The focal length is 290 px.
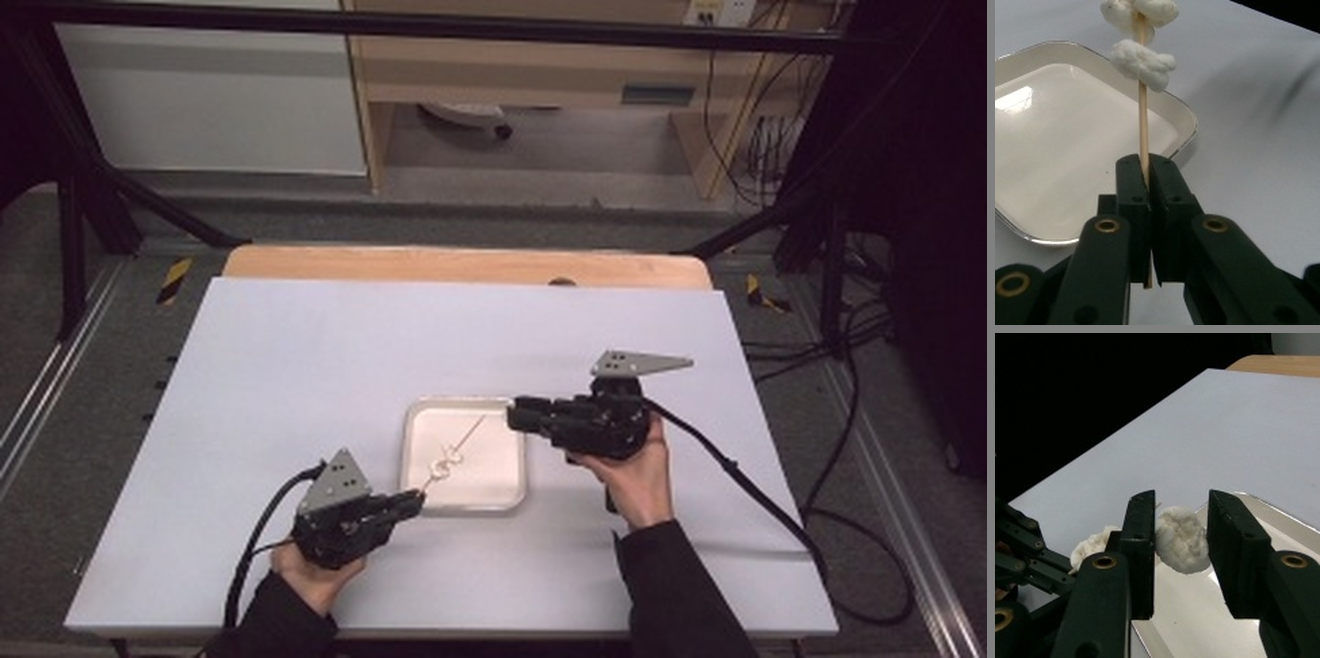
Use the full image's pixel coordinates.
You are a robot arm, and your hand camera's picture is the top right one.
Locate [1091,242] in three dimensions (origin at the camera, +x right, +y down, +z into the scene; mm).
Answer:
(-15, 18, 63)

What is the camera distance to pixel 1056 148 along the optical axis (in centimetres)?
18.2

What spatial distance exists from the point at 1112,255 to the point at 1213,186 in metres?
0.15

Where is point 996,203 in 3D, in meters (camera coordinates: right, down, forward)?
(-0.085, 0.022, 0.145)

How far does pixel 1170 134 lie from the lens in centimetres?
22.0

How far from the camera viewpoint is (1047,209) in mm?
152

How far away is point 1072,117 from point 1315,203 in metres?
0.17

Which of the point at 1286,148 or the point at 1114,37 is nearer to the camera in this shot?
the point at 1286,148

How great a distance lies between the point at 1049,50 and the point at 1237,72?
0.19m

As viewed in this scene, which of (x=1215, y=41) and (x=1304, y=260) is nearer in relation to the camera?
(x=1304, y=260)

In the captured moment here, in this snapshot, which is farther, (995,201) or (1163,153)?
(1163,153)

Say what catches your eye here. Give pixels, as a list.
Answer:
- thin wooden skewer (1143,128)

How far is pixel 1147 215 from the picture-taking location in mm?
79

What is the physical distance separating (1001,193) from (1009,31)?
0.20 meters

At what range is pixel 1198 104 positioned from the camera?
0.854ft

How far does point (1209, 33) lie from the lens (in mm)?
378

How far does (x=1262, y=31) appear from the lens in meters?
0.42

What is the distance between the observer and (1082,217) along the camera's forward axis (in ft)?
0.51
